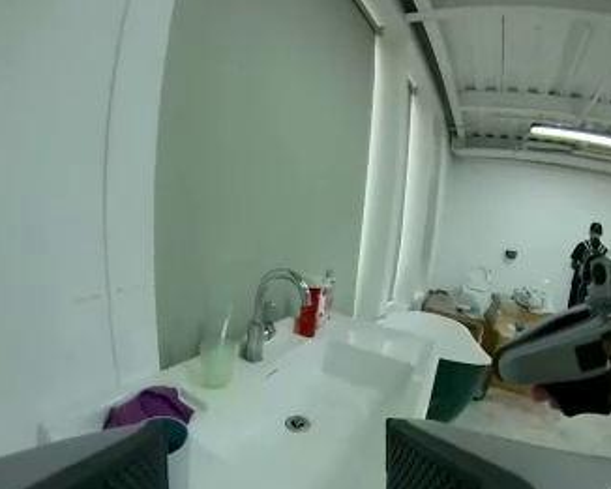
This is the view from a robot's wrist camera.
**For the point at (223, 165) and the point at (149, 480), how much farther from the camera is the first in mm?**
about 757 millimeters

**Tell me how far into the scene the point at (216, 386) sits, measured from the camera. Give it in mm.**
about 549 millimeters

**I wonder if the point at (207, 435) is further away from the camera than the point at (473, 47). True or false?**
false

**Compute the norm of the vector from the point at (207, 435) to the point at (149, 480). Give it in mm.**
about 520 millimeters

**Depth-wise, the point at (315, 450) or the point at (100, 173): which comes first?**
the point at (100, 173)

